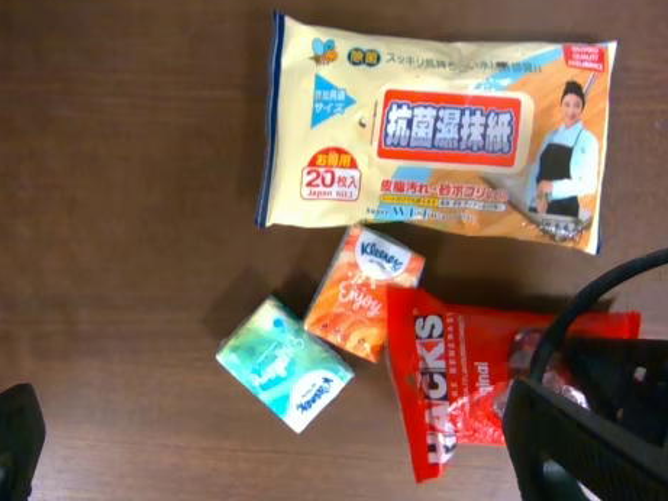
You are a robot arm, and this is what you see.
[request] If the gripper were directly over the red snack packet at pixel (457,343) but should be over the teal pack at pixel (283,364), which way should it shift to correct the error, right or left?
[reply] left
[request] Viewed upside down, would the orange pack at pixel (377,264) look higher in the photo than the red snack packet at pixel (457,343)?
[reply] no
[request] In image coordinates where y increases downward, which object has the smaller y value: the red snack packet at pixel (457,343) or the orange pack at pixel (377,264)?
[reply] the orange pack
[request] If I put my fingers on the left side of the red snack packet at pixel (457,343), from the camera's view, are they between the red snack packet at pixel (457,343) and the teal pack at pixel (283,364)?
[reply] yes
